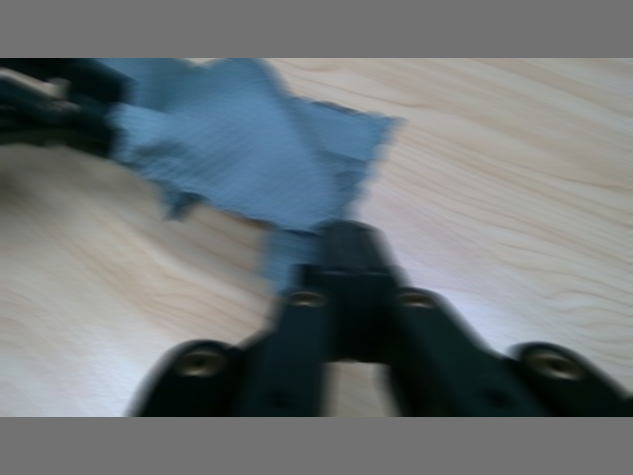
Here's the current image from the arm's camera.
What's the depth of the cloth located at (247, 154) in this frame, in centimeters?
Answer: 11.5cm.
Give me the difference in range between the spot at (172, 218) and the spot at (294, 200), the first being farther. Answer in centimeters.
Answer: 3.8cm.
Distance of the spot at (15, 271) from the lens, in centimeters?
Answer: 15.0cm.
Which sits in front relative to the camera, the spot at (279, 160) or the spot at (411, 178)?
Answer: The spot at (279, 160).
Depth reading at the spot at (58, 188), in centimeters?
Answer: 16.9cm.
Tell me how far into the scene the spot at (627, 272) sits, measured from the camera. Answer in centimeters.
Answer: 14.9cm.
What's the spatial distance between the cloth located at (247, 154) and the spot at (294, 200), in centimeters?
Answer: 2.4cm.
